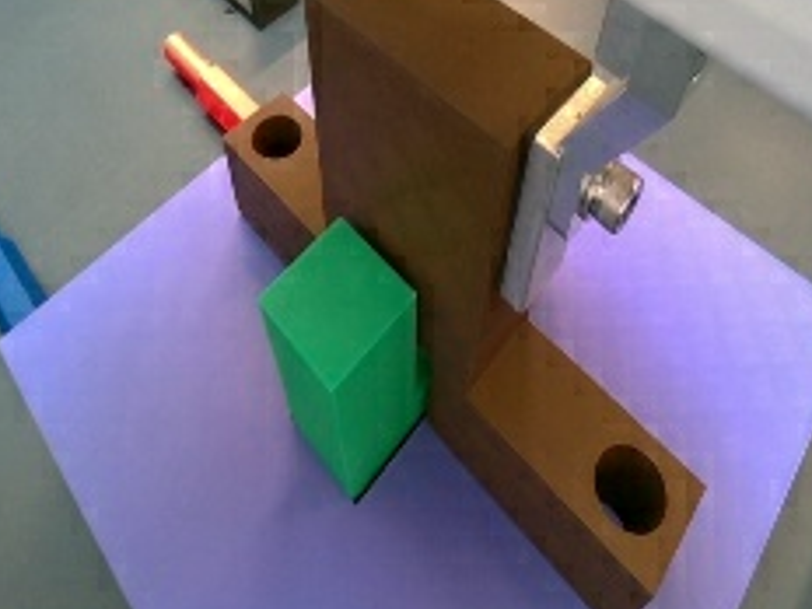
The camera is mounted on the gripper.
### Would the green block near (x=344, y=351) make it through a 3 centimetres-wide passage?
No

